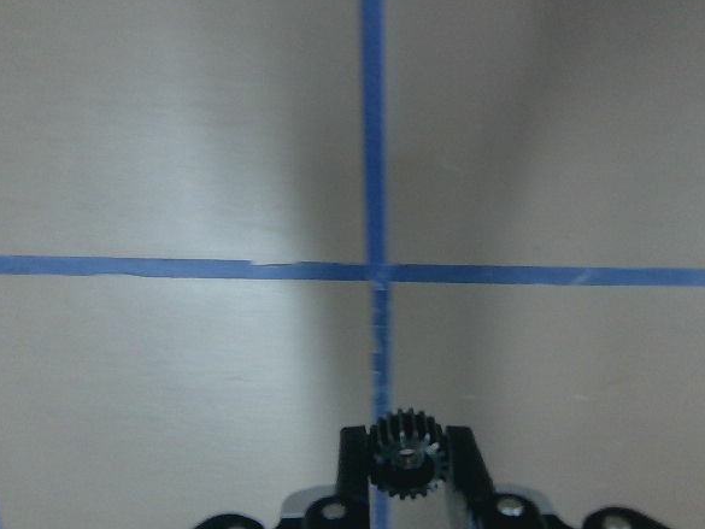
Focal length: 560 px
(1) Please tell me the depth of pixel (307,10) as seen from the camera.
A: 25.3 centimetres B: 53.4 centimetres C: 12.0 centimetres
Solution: A
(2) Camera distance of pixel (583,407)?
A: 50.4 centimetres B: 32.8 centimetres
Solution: B
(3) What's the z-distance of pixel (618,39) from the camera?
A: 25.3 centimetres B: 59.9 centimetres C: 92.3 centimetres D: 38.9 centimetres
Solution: A
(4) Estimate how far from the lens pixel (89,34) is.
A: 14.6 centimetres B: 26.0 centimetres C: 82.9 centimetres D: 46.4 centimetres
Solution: B
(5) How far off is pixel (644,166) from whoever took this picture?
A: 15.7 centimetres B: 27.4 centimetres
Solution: B
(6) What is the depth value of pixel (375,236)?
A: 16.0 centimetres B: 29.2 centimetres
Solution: B
